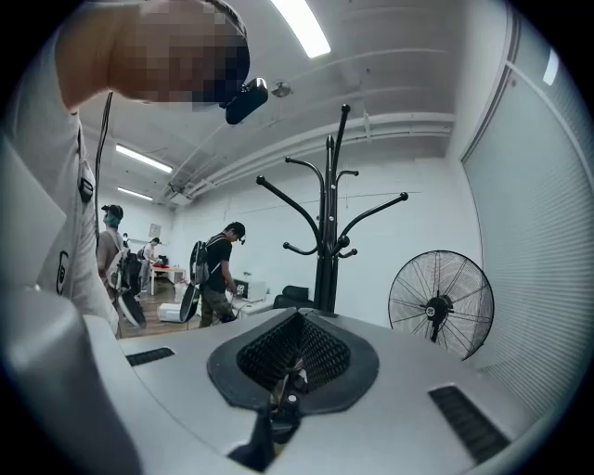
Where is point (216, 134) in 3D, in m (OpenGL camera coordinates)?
(-1.689, 2.110, -2.232)

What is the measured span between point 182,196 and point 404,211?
491.3 centimetres

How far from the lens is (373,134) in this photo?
48.54 inches

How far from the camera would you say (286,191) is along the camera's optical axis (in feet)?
6.922

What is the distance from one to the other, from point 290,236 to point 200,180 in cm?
313.4

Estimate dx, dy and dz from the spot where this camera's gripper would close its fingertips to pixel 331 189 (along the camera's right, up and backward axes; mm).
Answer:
(95, 184, -256)

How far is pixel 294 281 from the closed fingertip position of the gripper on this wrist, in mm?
1736

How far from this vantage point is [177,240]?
3.924 m

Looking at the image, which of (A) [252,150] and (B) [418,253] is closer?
(B) [418,253]

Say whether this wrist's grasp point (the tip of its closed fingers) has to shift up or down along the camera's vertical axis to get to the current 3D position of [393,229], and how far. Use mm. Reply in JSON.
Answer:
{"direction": "up", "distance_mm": 146}

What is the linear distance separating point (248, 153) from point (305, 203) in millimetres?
1749

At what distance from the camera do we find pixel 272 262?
1.970 meters

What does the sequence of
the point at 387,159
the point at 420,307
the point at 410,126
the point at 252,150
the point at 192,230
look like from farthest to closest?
the point at 192,230 → the point at 252,150 → the point at 387,159 → the point at 410,126 → the point at 420,307

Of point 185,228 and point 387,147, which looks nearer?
point 387,147

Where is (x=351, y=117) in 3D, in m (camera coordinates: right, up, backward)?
(0.757, 1.768, -1.602)

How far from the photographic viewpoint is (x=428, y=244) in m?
1.151

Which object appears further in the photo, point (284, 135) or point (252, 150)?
point (252, 150)

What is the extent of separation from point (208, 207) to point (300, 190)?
2.653 m

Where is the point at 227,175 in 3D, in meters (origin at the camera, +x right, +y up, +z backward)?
(-1.292, 1.127, -2.247)

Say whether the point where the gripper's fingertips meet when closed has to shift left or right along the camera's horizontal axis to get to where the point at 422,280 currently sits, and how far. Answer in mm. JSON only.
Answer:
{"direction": "right", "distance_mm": 812}

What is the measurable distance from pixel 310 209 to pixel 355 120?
1188mm

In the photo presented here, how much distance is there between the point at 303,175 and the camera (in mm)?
2031

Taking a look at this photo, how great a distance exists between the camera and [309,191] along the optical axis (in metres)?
1.928

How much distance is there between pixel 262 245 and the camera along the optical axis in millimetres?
2108

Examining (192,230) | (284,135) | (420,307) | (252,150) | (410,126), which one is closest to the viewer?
(420,307)

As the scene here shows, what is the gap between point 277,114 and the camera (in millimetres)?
1705

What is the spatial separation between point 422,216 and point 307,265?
1453mm
